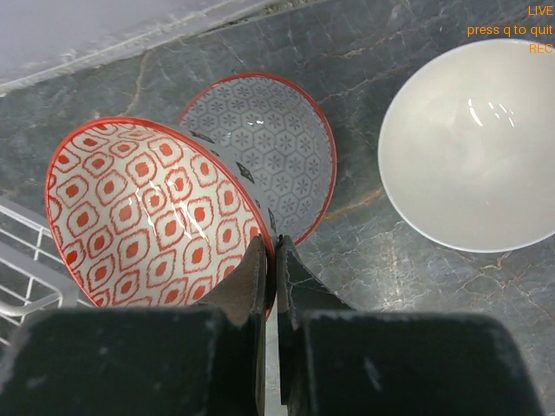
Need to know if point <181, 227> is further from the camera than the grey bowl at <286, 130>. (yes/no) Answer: No.
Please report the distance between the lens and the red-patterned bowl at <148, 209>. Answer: 17 centimetres.
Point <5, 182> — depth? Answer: 35 centimetres.
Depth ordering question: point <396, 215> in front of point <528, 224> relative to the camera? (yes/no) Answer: No.
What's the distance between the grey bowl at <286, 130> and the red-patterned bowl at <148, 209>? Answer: 9 centimetres.
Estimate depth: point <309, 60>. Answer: 26 centimetres.
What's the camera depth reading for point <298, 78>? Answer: 27 centimetres.
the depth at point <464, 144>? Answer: 22 centimetres.
